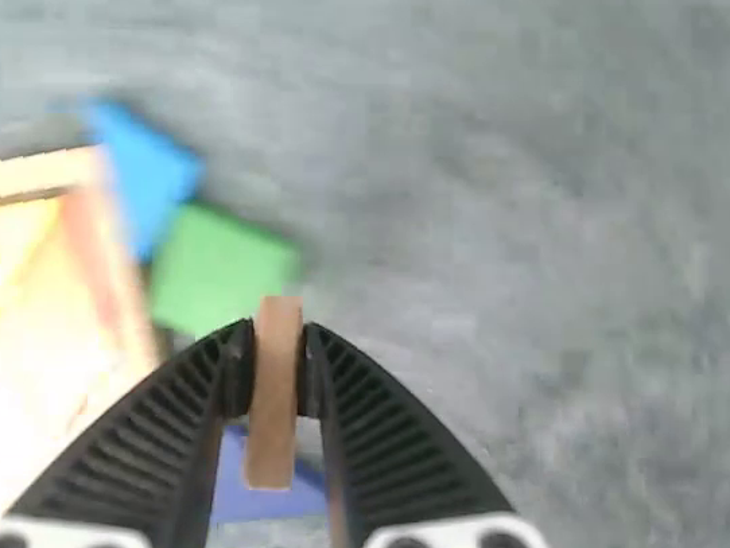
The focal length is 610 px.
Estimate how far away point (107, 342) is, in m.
0.179
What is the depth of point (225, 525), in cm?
20.2
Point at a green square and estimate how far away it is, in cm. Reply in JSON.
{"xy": [217, 263], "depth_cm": 17.6}
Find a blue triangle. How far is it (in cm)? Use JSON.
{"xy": [158, 174], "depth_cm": 17.0}
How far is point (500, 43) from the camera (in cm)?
16.9
